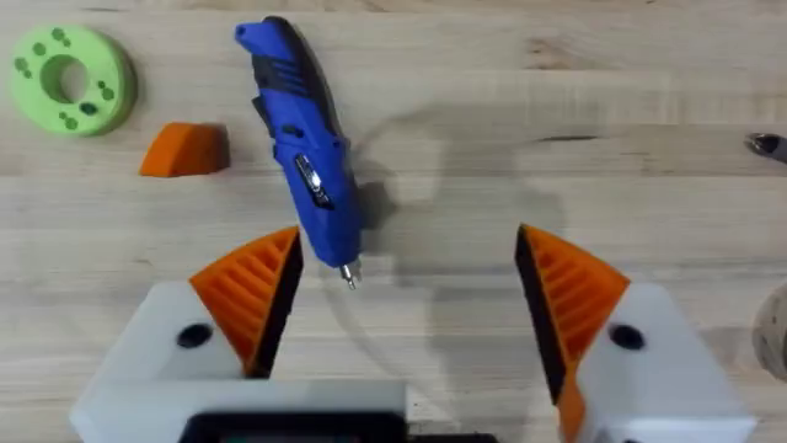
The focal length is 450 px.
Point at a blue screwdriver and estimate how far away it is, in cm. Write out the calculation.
Position in the image: (301, 142)
Endpoints: (276, 163), (346, 138)
Apparent size = sqrt((346 - 276)**2 + (163 - 138)**2) = 74 px
Physical size ~ 5.8 cm
Distance = focal length * physical size / apparent size = 450 * 5.8 / 74 = 35.3 cm
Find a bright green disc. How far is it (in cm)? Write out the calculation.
Position in the image: (73, 79)
Endpoints: (74, 25), (74, 134)
Apparent size = 134 - 25 = 109 px
Physical size ~ 8.5 cm
Distance = focal length * physical size / apparent size = 450 * 8.5 / 109 = 35.1 cm
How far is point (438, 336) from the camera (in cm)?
41.2
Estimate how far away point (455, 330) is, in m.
0.41
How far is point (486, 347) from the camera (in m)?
0.41
